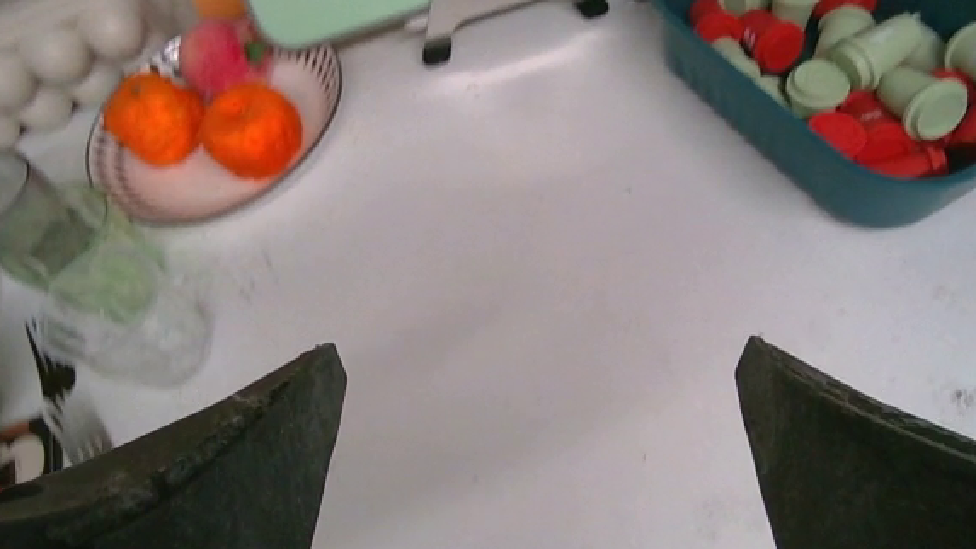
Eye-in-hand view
How wide does the hand have to open to take the orange at 251,128, in inches? Digits only.
2.6
How far away does the orange at 251,128 sit from the point where this was shot, in inches? Digits only.
18.0
